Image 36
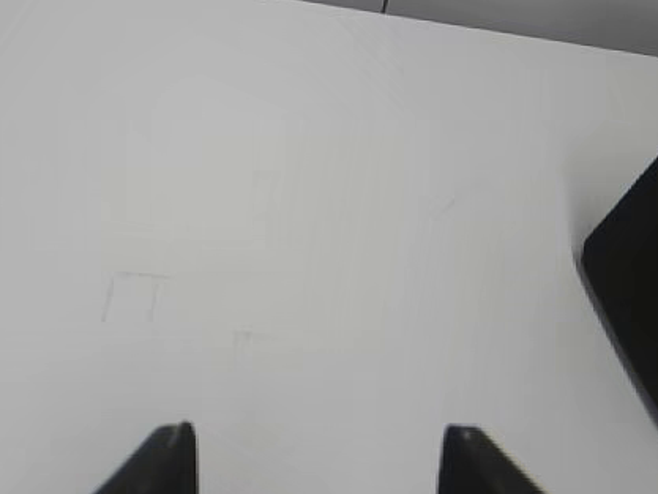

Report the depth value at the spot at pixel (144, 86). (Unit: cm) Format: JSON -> {"value_cm": 53.0}
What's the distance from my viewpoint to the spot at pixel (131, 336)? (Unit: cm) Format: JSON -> {"value_cm": 38.3}
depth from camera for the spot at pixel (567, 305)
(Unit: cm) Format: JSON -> {"value_cm": 44.5}
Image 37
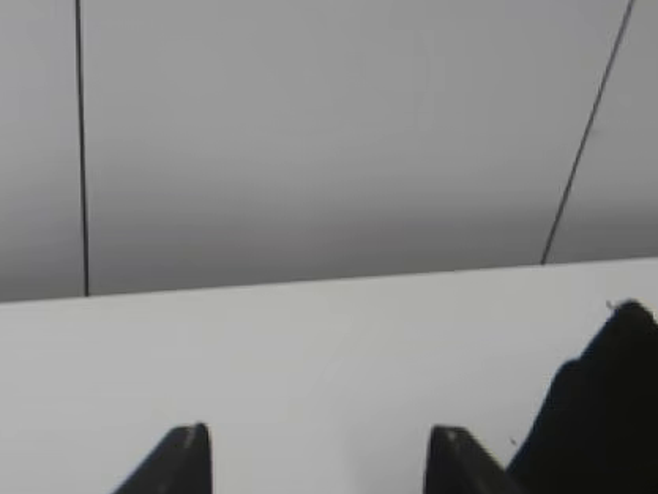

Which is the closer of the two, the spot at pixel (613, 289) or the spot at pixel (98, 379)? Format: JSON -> {"value": "spot at pixel (98, 379)"}
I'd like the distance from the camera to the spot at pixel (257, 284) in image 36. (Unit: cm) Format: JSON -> {"value_cm": 42.0}
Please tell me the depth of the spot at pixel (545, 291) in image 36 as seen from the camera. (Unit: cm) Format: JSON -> {"value_cm": 45.0}
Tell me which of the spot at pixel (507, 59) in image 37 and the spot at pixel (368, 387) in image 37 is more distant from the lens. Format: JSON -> {"value": "spot at pixel (507, 59) in image 37"}
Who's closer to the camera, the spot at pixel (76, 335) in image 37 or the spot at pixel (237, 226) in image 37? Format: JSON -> {"value": "spot at pixel (76, 335) in image 37"}
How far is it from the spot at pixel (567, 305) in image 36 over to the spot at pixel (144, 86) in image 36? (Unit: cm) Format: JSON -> {"value_cm": 31.0}
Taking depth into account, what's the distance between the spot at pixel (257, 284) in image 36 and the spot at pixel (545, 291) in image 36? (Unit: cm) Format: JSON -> {"value_cm": 16.6}
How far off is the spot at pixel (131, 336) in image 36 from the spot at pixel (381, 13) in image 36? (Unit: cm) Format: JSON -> {"value_cm": 38.9}
